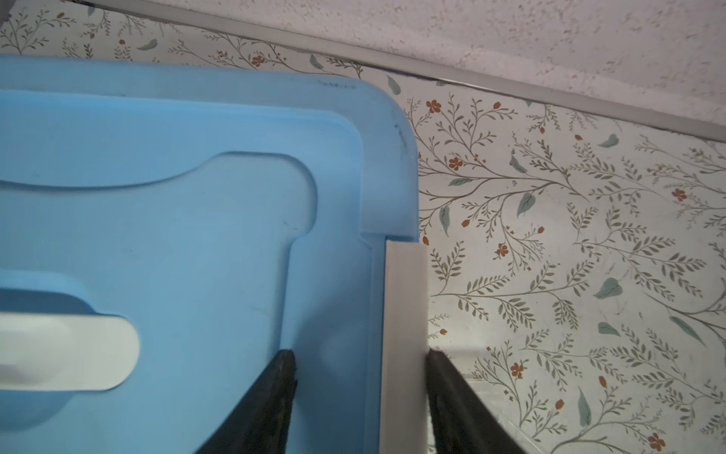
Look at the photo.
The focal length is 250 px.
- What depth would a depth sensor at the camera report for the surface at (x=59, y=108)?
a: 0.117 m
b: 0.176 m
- a
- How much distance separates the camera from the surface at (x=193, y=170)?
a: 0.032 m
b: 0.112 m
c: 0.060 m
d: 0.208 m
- b
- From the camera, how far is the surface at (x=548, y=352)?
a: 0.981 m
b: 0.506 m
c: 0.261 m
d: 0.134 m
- c
